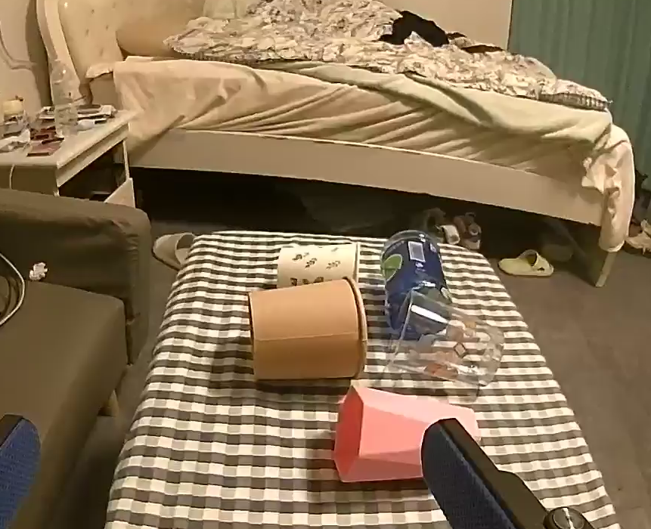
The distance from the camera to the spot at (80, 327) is 2 feet.
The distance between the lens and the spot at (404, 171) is 5 feet.
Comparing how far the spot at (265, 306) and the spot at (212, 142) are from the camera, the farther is the spot at (212, 142).
